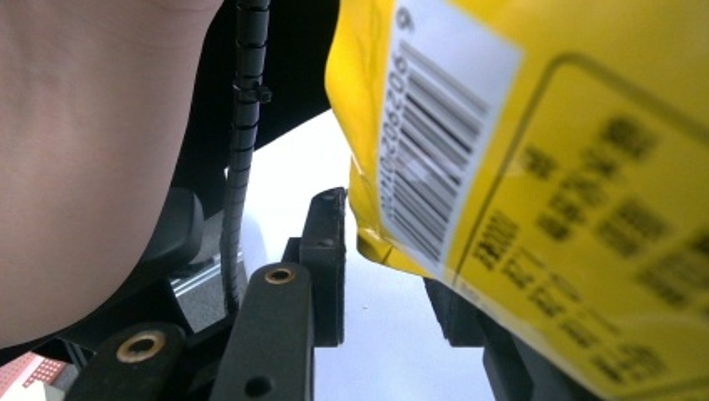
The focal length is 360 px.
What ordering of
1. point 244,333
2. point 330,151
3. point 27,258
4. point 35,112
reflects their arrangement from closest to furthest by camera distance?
point 244,333
point 35,112
point 27,258
point 330,151

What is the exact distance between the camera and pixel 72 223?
0.505ft

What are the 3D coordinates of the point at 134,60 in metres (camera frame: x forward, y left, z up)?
(0.127, 0.077, 0.049)

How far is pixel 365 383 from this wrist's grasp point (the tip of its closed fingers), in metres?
0.136

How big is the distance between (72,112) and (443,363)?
20.5cm

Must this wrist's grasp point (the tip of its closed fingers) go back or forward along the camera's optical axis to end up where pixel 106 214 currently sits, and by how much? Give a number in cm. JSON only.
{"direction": "forward", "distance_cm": 4.8}

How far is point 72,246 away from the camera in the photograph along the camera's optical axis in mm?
161

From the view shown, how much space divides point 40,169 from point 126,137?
0.031 metres

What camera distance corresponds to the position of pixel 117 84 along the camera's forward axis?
0.427ft

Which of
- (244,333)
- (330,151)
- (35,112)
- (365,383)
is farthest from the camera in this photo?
(330,151)

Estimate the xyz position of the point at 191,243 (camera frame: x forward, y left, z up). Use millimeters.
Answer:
(259, 116, -31)

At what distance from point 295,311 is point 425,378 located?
15.8cm

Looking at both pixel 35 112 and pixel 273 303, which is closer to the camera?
pixel 273 303

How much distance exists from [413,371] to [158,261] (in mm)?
182

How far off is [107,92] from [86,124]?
0.015m

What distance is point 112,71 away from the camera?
126mm

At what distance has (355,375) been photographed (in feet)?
0.693

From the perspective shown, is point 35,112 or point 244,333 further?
point 35,112

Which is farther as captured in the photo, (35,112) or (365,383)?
(365,383)

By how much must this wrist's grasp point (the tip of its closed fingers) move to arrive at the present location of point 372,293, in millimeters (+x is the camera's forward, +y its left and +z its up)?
(130, -3, -56)

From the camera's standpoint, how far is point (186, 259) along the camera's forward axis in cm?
25.9

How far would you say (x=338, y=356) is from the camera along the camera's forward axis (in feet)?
0.730

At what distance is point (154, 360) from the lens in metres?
0.061

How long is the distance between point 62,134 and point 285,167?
0.240 meters

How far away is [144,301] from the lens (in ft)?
0.940

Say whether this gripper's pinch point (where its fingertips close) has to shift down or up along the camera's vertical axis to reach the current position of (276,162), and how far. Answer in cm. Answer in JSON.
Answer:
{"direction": "up", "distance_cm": 4.6}

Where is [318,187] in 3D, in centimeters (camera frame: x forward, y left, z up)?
(33.1, 3.2, 1.1)
